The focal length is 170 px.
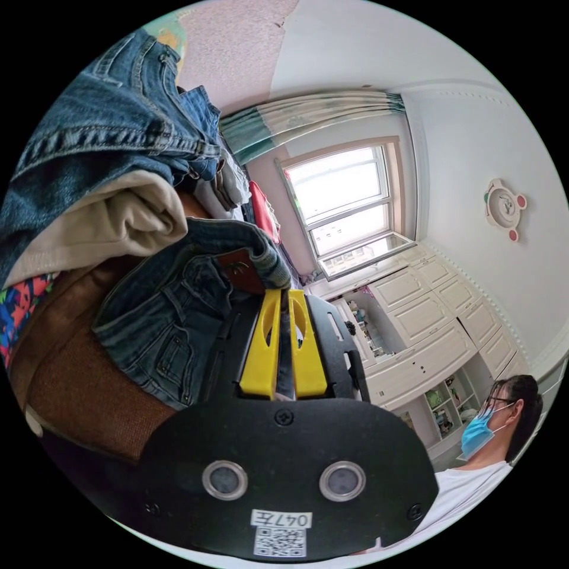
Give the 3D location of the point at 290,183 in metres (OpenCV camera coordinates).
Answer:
(0.099, -2.173, 3.045)

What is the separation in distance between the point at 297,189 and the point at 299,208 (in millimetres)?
525

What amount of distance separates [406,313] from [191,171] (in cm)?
373.8

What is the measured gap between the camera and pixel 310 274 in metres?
4.56

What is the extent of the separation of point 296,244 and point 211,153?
3.84 meters

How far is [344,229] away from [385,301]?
89.69 inches

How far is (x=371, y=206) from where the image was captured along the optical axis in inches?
146.44

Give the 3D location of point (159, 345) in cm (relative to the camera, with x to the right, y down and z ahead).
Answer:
(-26.2, 11.6, 27.4)

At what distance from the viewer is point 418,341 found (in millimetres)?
2365

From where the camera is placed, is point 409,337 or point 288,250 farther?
point 288,250

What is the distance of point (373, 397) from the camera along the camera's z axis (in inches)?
82.39

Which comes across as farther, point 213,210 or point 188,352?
point 213,210

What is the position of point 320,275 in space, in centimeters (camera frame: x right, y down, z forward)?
(93.1, -36.9, 444.0)

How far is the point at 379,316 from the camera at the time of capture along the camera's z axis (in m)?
3.33

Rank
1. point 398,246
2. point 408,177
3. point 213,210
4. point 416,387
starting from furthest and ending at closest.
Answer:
point 398,246 → point 408,177 → point 416,387 → point 213,210

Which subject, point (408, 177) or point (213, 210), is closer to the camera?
point (213, 210)

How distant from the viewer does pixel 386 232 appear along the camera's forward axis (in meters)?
4.32

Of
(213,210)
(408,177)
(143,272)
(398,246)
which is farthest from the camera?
(398,246)

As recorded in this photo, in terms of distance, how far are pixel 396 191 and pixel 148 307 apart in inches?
194.36

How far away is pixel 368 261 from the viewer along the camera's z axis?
3.85 meters

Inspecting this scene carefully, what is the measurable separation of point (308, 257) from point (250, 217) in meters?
3.11

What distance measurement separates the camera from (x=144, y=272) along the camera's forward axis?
0.873ft

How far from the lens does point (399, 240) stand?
13.151 ft
